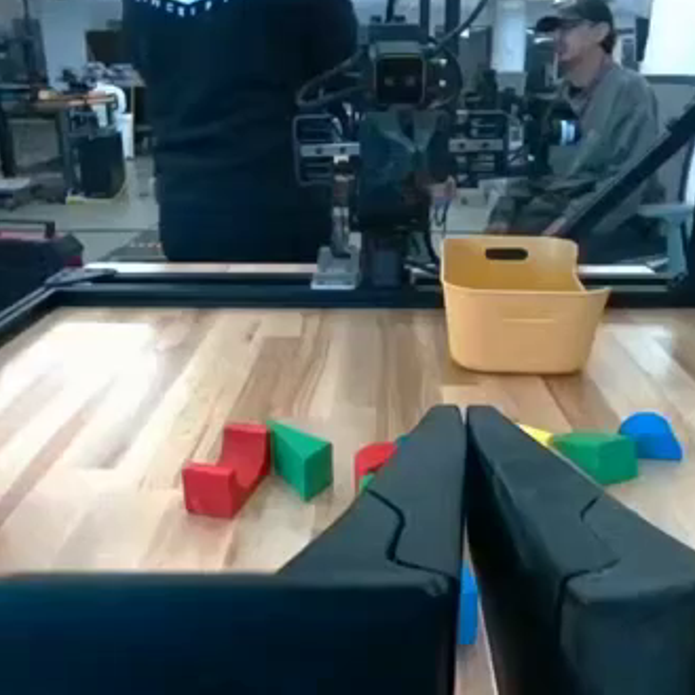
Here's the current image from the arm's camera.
Q: If this photo were flipped vertically, top to bottom, would the blue block @ (647, 429) be on the right or left side of the red arch block @ (220, 484)?
A: Right.
Q: Starting at the blue block @ (647, 429) and applying the offset to the red arch block @ (220, 484) twice, on which side of the red arch block @ (220, 484) do you land, left or right?
A: Left.
